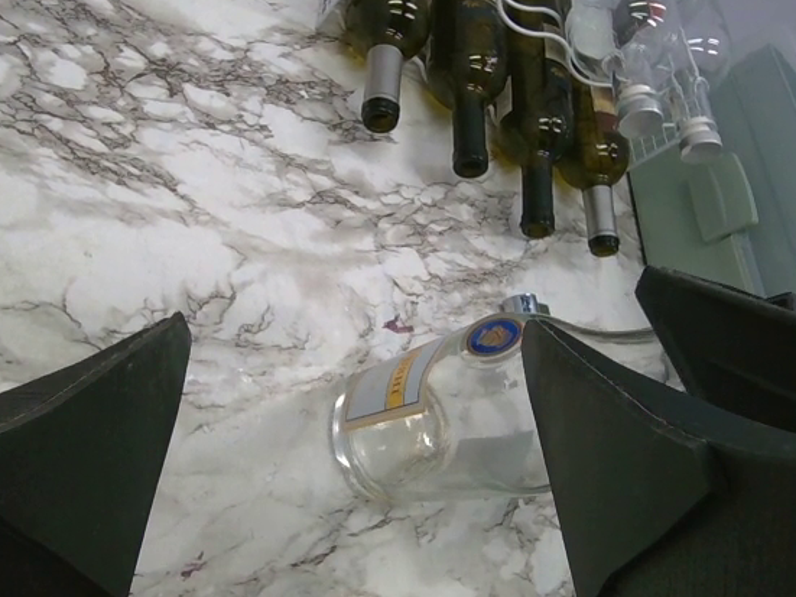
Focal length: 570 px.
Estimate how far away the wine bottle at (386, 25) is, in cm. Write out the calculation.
Real size ~ 7.1 cm
Endpoints: (345, 24), (430, 28)
Size in the image = sqrt((430 - 345)**2 + (28 - 24)**2) = 85 px
Depth = focal length * real size / size in the image = 570 * 7.1 / 85 = 47.6 cm
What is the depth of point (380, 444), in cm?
31.8
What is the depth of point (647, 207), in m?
0.694
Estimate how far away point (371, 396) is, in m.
0.325
